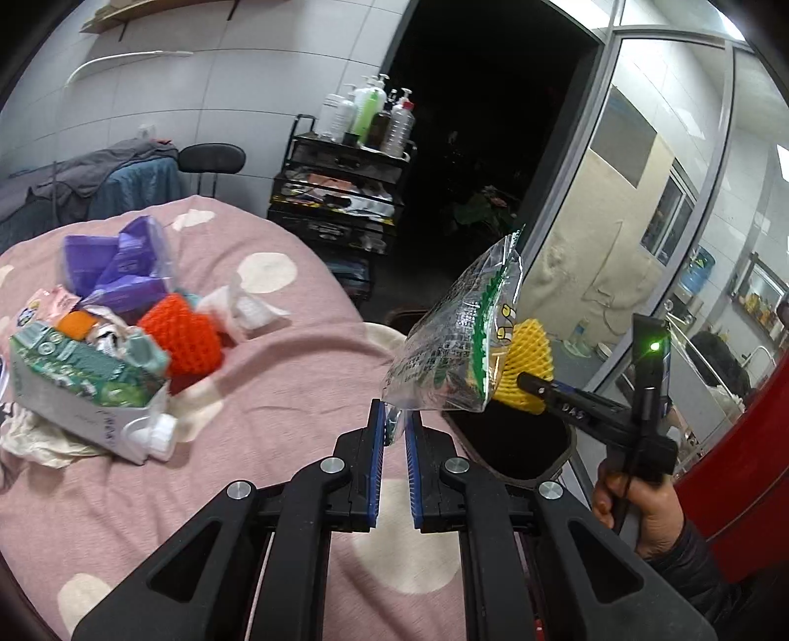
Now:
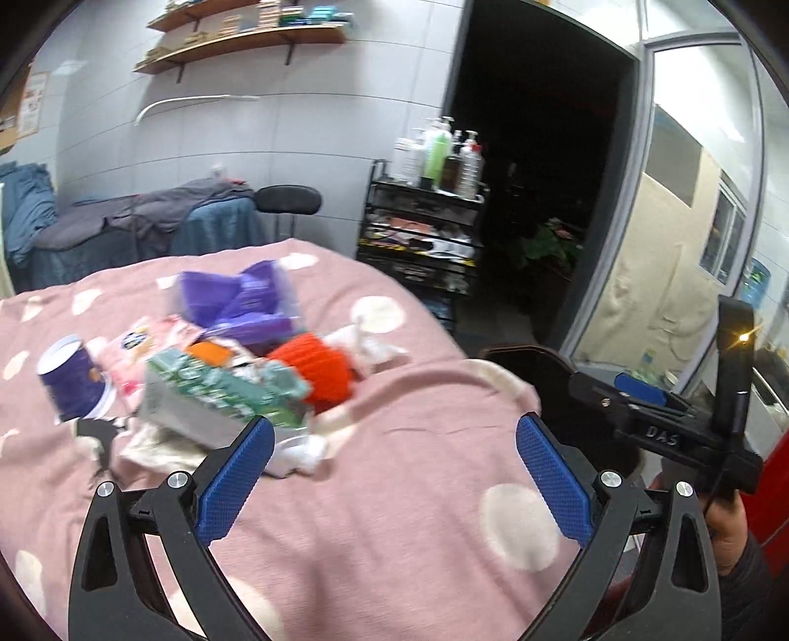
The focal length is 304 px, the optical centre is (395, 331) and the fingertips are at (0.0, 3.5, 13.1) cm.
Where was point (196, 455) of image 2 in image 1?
[61, 440]
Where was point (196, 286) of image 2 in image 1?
[78, 251]
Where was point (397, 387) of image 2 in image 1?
[270, 355]
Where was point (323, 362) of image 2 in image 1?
[181, 328]
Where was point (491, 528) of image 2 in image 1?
[364, 540]
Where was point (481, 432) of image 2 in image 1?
[362, 411]
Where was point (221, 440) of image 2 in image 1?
[73, 423]
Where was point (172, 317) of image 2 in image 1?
[57, 287]
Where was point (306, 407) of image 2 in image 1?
[164, 381]
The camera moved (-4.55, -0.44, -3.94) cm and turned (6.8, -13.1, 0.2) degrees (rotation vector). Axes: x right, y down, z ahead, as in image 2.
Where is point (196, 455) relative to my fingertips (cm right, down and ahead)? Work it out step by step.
In image 1: (61, 440)
Lens distortion: too large to triangulate
Estimated depth ≈ 16.0 cm
Right of the camera ≈ -13.5 cm
Down from the camera ≈ 8.4 cm
Offset = (right, down, depth) - fingertips = (-13.5, 8.4, 16.0) - (0.0, 3.5, 13.1) = (-13.5, 4.9, 2.9) cm
Would closing now pinch that exact spot? no
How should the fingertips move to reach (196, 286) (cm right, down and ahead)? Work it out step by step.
In image 1: (78, 251)
Lens distortion: too large to triangulate
Estimated depth ≈ 25.6 cm
Right of the camera ≈ -20.1 cm
Down from the camera ≈ -4.5 cm
Offset = (right, down, depth) - fingertips = (-20.1, -4.5, 25.6) - (0.0, 3.5, 13.1) = (-20.1, -8.0, 12.5) cm
Would closing now pinch that exact spot? no
